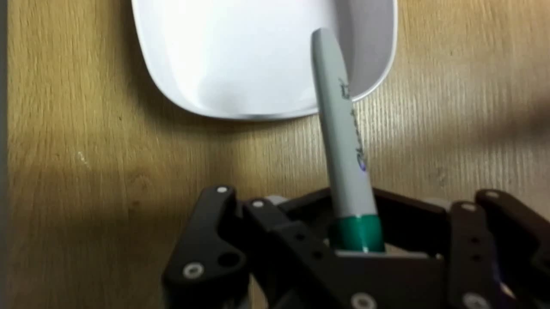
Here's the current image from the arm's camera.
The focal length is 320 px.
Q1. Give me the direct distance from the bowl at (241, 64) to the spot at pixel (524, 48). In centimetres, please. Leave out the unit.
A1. 27.2

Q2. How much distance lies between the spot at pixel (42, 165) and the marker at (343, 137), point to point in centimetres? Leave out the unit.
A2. 23.9

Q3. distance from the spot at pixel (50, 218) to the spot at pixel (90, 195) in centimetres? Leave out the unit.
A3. 3.3

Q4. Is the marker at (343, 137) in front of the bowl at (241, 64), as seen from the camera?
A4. Yes.

